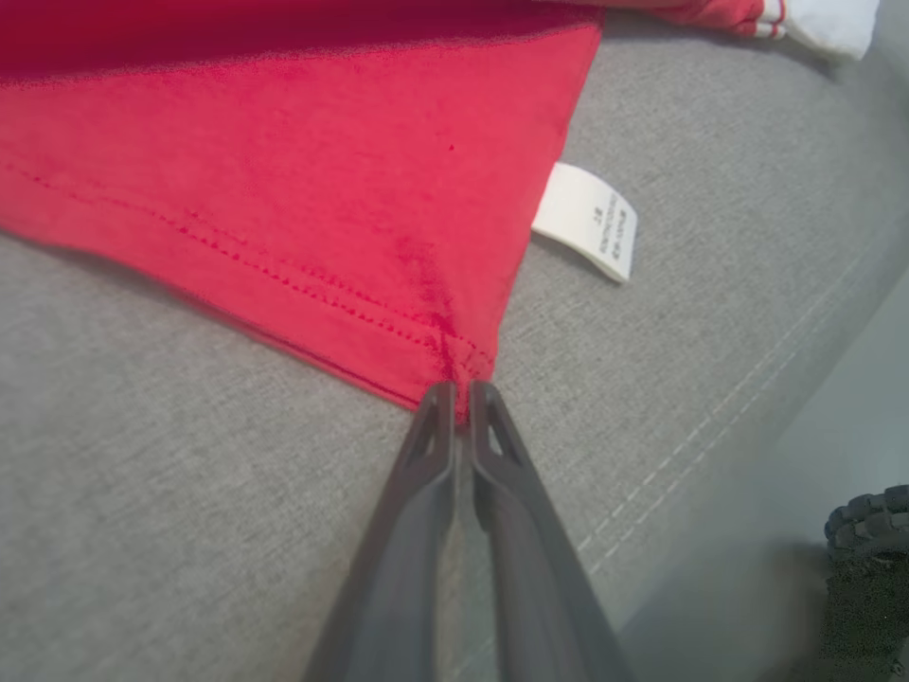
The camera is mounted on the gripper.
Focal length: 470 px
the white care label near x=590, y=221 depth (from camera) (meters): 0.127
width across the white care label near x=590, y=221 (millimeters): 29
